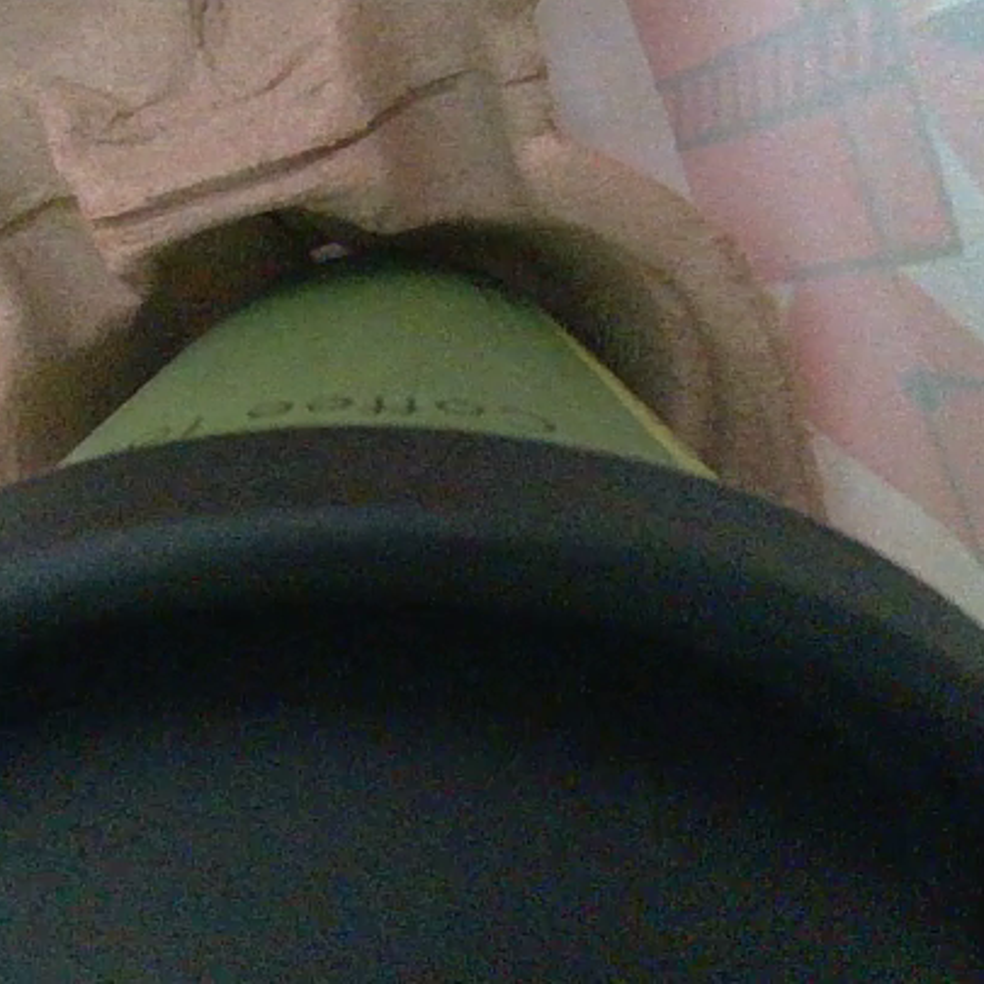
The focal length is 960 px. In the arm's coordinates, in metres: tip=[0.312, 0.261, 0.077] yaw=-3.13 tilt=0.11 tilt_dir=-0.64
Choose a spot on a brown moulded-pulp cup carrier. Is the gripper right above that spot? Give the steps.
Brown moulded-pulp cup carrier: at (297, 88)
Going straight down, the gripper lands at: (407, 470)
Error right in the picture ~ -0.011 m
Error up in the picture ~ 0.060 m
Picture right, in the arm's axes = (cos(yaw), sin(yaw)) = (cos(-3.13), sin(-3.13)) = (-1.000, -0.012)
Picture up, in the arm's axes = (-sin(yaw), cos(yaw)) = (0.012, -1.000)
Move = error right * picture right + error up * picture up = -0.011 * (-1.000, -0.012) + 0.060 * (0.012, -1.000) = (0.012, -0.060) m
Target = tip + move = (0.312, 0.261) + (0.012, -0.060) = (0.324, 0.201) m
Distance to move = sqrt(0.012**2 + (-0.060)**2) = 0.061 m
Lined up (within 0.02 m)? 0.061 >= 0.02, so no
